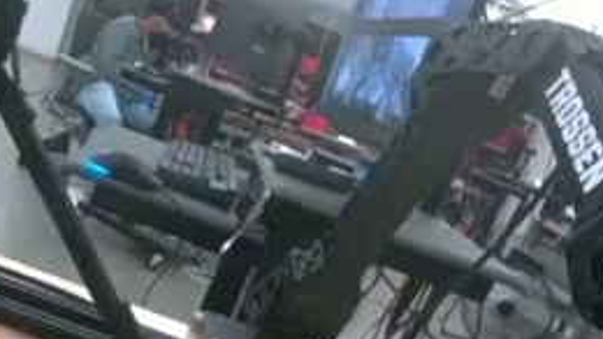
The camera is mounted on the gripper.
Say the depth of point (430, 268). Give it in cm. 132.7
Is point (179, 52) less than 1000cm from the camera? yes
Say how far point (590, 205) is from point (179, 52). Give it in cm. 395.6
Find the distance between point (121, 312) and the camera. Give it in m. 0.705
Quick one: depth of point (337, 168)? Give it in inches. 62.8
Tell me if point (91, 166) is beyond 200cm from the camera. no
